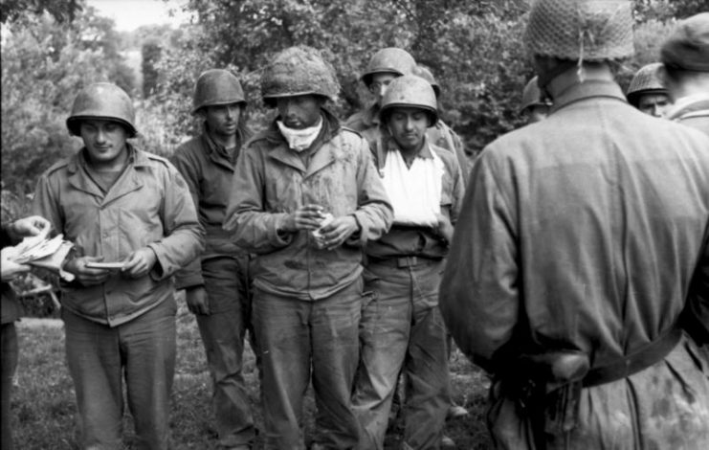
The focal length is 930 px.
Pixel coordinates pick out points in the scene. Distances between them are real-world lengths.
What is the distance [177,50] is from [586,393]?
13.8 meters

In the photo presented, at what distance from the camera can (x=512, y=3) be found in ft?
33.3

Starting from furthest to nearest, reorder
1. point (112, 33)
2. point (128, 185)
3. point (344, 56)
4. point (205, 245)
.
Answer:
point (112, 33) → point (344, 56) → point (205, 245) → point (128, 185)

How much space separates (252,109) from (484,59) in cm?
351

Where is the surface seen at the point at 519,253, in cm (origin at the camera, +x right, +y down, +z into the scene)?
(54, 9, 308)

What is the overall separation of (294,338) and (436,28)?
239 inches

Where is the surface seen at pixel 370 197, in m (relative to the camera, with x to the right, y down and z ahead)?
(0.10, -0.16, 5.47)

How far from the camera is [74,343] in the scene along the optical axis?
203 inches

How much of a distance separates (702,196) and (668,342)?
53 cm

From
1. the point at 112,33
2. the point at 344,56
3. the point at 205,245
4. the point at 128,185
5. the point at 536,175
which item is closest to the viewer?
the point at 536,175

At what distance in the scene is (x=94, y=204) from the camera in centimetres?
512

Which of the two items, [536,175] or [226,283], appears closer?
[536,175]

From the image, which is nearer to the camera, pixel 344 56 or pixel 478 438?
pixel 478 438

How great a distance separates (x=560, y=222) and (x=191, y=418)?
15.6 ft

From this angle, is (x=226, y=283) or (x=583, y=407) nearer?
(x=583, y=407)

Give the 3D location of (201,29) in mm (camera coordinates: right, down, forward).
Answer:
(-2031, -2596, 12367)

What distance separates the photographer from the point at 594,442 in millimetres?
3100

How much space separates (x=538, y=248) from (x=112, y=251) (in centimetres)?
282

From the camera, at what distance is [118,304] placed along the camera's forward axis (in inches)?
200

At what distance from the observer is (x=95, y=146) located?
5215 mm

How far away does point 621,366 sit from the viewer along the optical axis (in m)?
3.14

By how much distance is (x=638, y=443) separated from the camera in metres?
3.13

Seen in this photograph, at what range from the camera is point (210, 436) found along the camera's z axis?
676 centimetres
